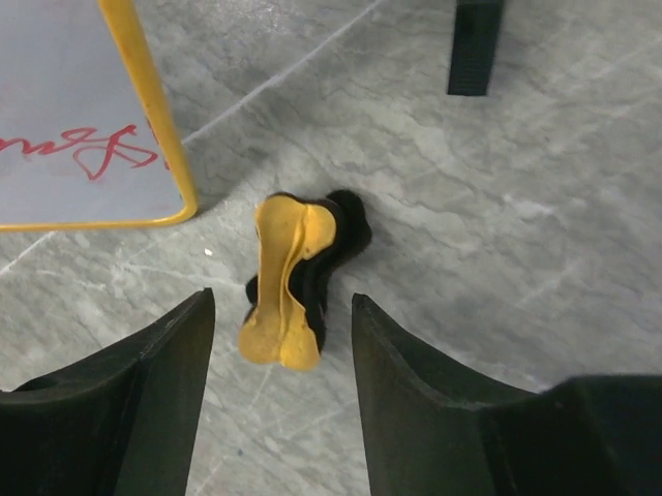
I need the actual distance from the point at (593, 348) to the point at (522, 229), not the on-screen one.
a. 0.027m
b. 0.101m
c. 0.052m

c. 0.052m

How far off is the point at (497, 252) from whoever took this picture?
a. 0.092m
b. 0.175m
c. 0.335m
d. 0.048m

b. 0.175m

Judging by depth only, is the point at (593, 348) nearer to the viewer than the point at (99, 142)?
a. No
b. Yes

a. No

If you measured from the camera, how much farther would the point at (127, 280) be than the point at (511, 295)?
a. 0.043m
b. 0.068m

a. 0.043m

